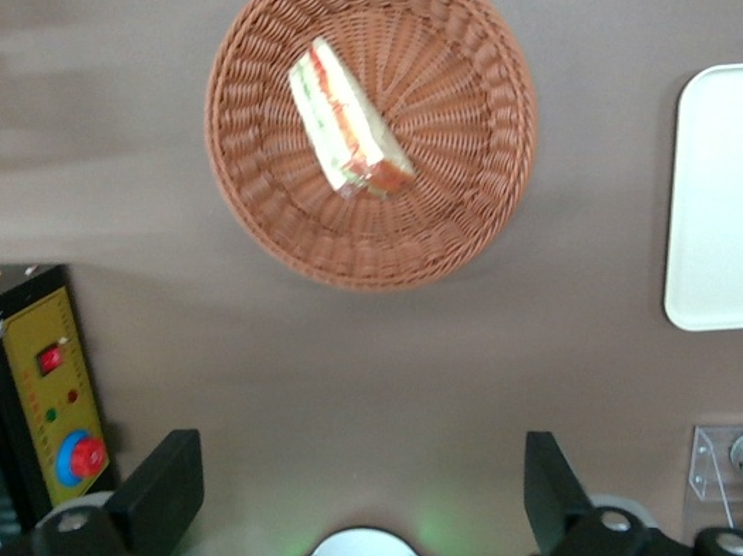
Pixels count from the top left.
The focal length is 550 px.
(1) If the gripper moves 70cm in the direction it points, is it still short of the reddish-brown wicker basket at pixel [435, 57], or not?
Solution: no
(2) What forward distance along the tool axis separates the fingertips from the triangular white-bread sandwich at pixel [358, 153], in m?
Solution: 0.281m
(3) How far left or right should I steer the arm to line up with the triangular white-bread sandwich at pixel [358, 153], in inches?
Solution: 1.0in left
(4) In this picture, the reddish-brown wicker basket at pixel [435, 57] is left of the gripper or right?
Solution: right
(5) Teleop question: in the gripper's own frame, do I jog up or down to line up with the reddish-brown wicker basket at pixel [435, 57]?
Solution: up
